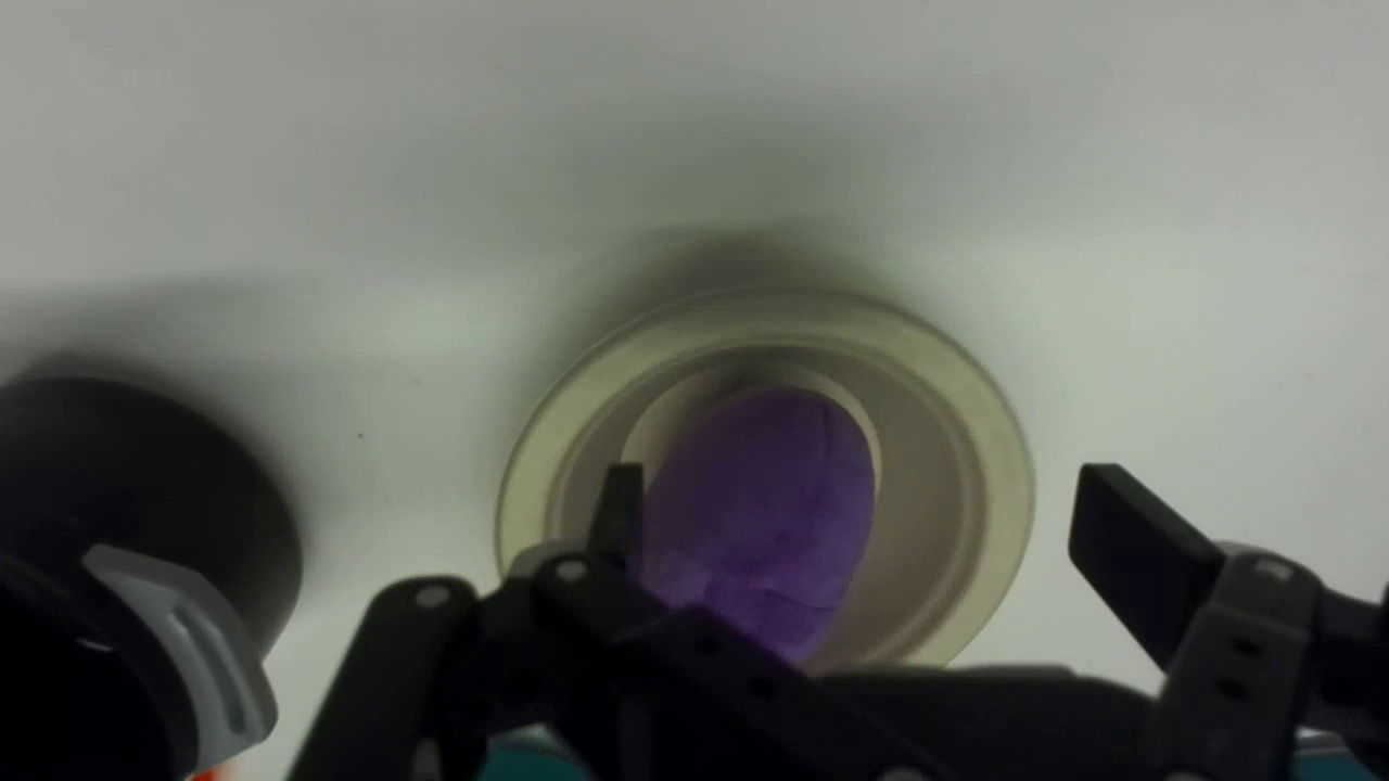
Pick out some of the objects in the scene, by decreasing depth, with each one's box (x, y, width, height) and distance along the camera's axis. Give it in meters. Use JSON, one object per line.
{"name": "beige bowl", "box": [497, 292, 536, 381], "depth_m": 0.249}
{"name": "purple oval object", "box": [636, 388, 239, 274], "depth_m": 0.217}
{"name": "black pot", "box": [0, 379, 302, 400], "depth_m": 0.172}

